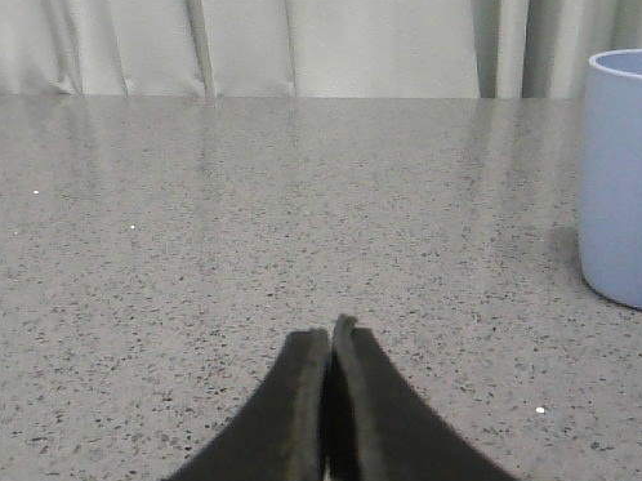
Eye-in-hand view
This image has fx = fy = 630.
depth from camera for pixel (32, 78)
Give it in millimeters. Its depth is about 681 millimeters.
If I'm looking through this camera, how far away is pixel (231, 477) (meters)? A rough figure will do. Maybe 0.07 meters.
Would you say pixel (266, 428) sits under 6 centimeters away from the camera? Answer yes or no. no
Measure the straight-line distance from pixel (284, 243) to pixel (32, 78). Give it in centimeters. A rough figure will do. Around 47 centimeters.
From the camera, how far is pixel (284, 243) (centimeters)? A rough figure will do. The camera is 35 centimeters from pixel (284, 243).
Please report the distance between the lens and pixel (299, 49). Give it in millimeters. The camera is 661 millimeters from pixel (299, 49).
